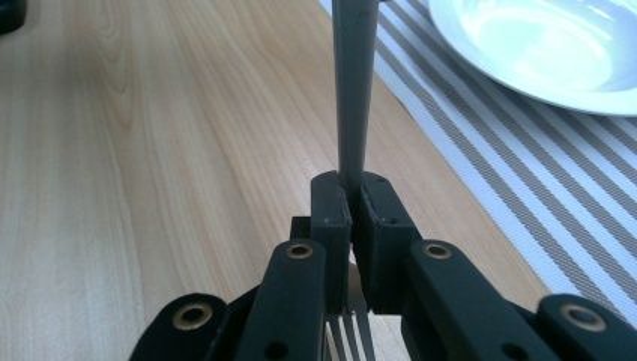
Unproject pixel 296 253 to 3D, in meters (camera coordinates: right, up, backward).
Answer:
(-0.005, -0.016, -0.072)

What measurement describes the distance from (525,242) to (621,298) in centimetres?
5.3

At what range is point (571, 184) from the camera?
0.716 ft

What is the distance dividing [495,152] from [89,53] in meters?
0.342

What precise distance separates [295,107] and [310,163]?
53 mm

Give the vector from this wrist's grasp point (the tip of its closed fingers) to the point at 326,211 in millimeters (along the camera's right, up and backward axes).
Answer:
(-7, -1, 33)

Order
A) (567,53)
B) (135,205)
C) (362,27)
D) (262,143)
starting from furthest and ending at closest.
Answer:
(567,53)
(262,143)
(135,205)
(362,27)

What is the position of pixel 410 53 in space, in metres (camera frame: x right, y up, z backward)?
(0.082, 0.111, -0.286)

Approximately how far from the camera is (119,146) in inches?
9.09

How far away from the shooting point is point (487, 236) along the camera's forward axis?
19.9cm

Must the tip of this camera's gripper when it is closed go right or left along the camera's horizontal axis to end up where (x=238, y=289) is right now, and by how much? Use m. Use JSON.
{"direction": "left", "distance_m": 0.053}

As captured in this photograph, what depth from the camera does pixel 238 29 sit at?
30.2cm

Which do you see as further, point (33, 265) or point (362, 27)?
point (33, 265)

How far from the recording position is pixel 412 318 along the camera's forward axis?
0.235ft

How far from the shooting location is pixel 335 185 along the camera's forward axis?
0.295 feet

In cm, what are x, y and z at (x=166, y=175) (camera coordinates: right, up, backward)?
(-10.2, 0.3, -21.9)

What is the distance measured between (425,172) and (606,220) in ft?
0.375

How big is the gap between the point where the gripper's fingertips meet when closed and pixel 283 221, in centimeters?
9.7

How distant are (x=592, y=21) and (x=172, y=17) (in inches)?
15.26

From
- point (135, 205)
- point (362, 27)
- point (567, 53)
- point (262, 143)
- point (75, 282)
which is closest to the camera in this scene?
point (362, 27)

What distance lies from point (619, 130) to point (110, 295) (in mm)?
362

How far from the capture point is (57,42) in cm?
29.0

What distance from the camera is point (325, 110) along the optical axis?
0.821 ft

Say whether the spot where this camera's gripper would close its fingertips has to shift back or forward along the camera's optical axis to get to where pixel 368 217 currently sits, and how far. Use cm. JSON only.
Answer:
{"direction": "back", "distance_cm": 3.2}

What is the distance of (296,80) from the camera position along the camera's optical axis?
268mm

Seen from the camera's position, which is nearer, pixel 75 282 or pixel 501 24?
pixel 75 282

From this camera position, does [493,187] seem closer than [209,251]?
No
